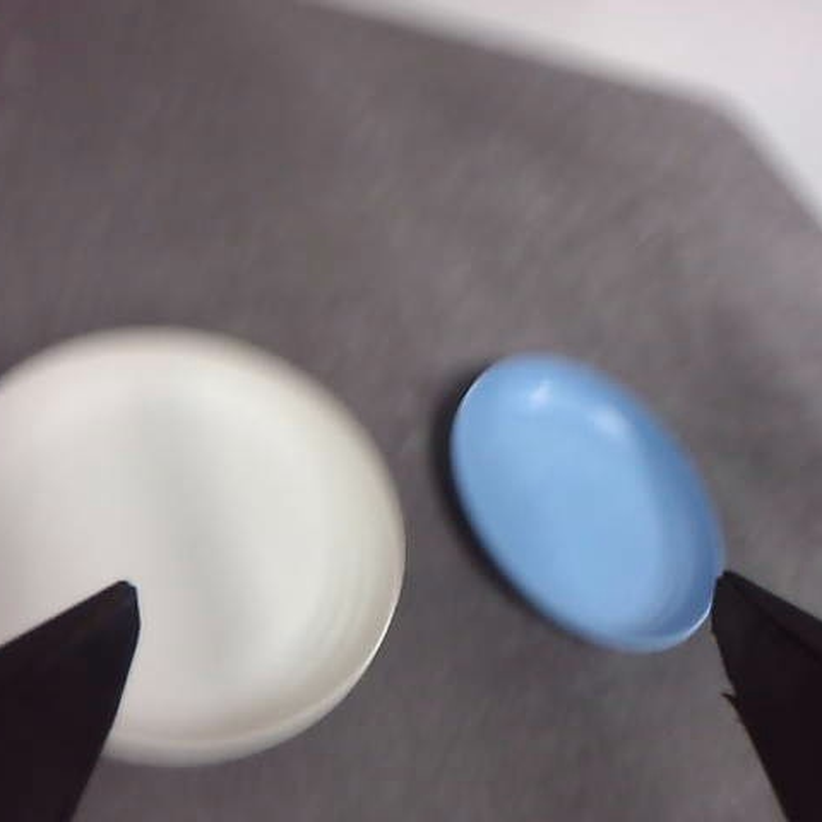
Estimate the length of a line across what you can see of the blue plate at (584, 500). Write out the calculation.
Real span ≈ 20.0 cm
Opposite edges: (470, 387), (703, 619)
Span in pixels = √((703 − 470)² + (619 − 387)²) = 329 px
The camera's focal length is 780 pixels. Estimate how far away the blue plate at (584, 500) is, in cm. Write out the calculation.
Depth = focal length × real span ÷ span in pixels = 780 × 20.0 ÷ 329 = 47.4 cm
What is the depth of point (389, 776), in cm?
35.3
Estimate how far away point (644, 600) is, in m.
0.480
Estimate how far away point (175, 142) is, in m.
0.518
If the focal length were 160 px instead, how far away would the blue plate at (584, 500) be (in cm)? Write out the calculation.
Depth = focal length × real span ÷ span in pixels = 160 × 20.0 ÷ 329 = 9.7 cm
